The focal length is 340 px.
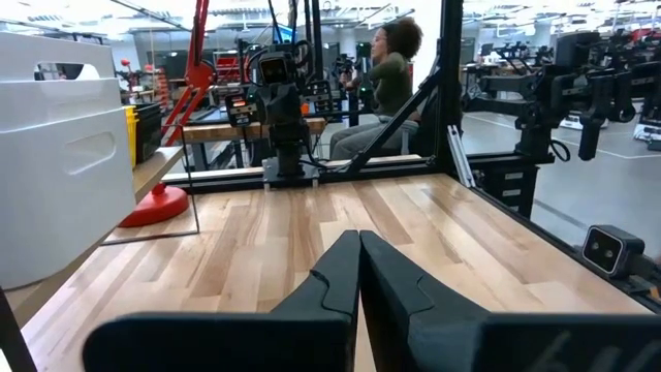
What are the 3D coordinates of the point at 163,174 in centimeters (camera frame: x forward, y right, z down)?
(41.6, -21.1, -1.8)

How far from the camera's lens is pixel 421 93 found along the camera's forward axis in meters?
0.730

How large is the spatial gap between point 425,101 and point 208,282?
59.3 centimetres

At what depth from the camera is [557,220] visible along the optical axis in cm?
231.9

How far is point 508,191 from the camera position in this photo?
0.808 meters

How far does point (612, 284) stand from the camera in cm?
37.5

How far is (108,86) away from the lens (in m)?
0.239

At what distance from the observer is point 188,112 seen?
63.1cm

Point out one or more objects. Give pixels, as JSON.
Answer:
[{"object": "seated person", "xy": [387, 84]}]

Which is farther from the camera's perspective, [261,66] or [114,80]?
[261,66]

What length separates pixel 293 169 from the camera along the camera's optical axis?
0.753 metres

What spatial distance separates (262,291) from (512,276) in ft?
0.994

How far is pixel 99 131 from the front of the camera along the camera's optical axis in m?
0.227

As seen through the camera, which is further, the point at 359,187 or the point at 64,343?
the point at 359,187

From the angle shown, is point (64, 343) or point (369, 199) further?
point (369, 199)

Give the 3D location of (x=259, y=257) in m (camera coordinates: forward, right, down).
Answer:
(0.477, -0.104, 0.099)

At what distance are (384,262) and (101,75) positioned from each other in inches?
9.95

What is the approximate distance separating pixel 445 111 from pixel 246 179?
47.5cm
